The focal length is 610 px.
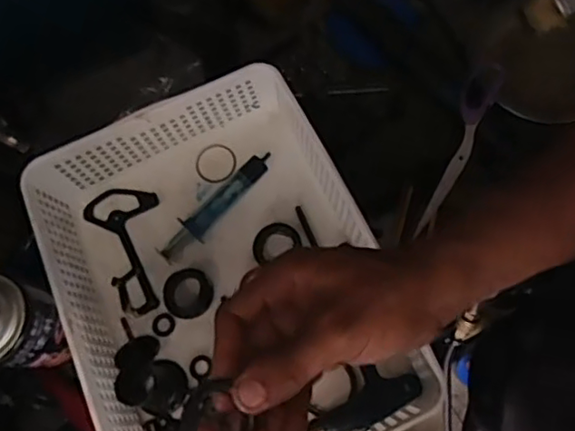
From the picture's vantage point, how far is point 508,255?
0.357 meters

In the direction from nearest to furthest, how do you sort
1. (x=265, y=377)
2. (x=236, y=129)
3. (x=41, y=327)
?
(x=265, y=377), (x=41, y=327), (x=236, y=129)

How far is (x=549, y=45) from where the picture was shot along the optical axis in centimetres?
65.4

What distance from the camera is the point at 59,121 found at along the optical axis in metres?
0.719

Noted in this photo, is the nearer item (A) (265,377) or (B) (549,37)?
(A) (265,377)

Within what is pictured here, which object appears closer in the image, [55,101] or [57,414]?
[57,414]

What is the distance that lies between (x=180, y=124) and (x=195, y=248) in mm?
117

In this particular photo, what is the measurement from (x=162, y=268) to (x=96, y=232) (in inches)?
3.08

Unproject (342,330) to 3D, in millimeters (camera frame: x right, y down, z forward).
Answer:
(29, 58, 320)

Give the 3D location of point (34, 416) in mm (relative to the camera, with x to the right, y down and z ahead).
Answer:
(-218, 171, 568)

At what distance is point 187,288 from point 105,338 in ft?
0.261

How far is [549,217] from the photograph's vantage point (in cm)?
37.1

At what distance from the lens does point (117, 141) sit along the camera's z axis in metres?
0.565

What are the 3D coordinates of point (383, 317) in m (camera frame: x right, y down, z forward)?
(0.051, 0.052, 0.325)

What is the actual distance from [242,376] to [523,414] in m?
0.203

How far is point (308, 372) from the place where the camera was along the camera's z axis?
0.321 m

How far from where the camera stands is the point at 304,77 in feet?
2.195

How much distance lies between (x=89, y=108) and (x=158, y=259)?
0.780 feet

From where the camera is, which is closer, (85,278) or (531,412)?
(531,412)

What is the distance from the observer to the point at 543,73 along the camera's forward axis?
0.637 metres

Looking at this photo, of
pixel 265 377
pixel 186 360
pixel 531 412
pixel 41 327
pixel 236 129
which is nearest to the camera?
pixel 265 377

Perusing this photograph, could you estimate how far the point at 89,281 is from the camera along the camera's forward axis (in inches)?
22.77

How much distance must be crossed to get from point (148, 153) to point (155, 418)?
0.787ft
